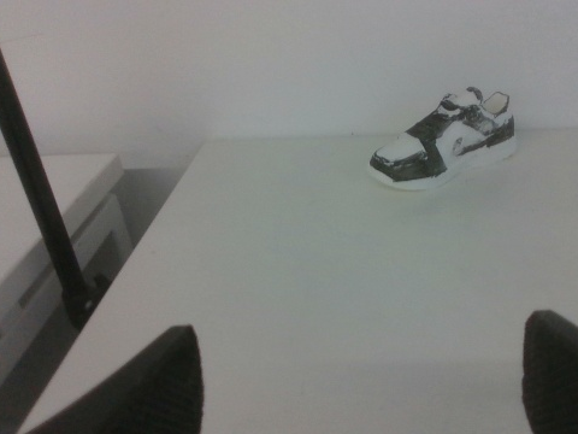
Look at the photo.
10 cm wide hole, the shoe pass or not
Return JSON.
Answer: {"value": true}
I want to know how far the shoe is from the camera. Measure in centimetres. Return JSON.
Answer: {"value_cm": 52}
